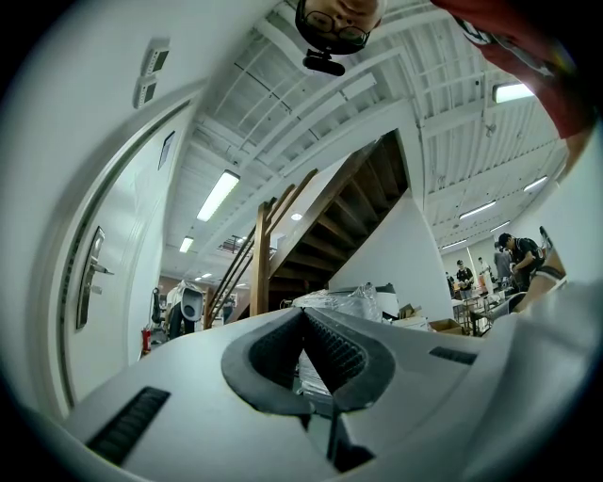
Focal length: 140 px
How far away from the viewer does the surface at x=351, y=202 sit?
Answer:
Approximately 208.1cm.
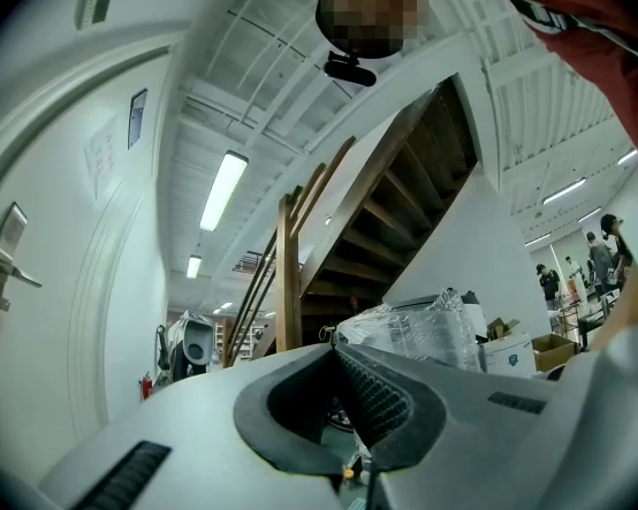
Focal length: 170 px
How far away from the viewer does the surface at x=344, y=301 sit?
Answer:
Approximately 237.2cm.
